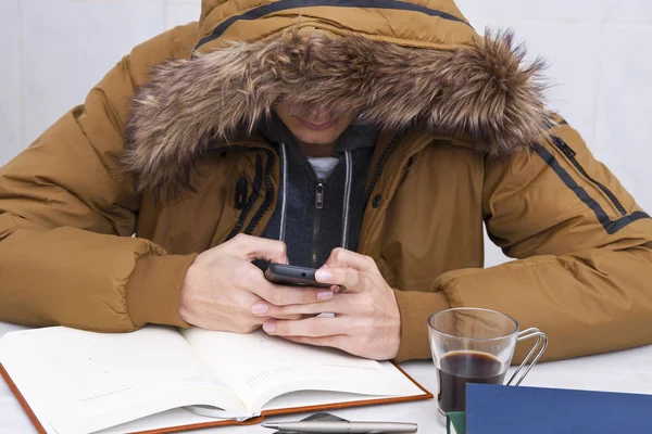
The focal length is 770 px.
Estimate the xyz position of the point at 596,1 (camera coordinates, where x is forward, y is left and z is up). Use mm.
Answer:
(2350, -821, 656)

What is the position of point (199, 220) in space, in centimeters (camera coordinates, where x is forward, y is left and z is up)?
(143, 23, -1)

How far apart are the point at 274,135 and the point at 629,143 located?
1525mm

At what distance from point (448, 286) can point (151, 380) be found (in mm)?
448

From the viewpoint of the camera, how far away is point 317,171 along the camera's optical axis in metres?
1.45

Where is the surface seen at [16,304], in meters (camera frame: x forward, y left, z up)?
(1.13, 0.45, -0.13)

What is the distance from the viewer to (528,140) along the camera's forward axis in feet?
4.17

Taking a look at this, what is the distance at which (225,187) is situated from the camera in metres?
1.43

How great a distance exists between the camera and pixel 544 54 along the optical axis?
2.37 m

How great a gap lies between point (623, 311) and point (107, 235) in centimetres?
78

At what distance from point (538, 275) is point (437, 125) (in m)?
0.30

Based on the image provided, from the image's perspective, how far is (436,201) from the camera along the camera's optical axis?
141 centimetres

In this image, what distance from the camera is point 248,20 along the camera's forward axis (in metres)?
1.21

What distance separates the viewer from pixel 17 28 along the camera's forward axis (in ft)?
7.59

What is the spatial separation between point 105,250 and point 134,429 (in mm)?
384

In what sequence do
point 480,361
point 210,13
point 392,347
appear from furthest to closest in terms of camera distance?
1. point 210,13
2. point 392,347
3. point 480,361

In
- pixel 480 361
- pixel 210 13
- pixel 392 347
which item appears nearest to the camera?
pixel 480 361

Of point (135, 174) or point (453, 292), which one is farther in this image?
point (135, 174)

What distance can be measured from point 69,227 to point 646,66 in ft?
6.19

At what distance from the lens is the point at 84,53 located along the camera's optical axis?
2.33 m

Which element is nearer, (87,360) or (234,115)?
(87,360)

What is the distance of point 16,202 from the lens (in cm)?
131

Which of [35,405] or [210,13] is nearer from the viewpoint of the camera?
[35,405]
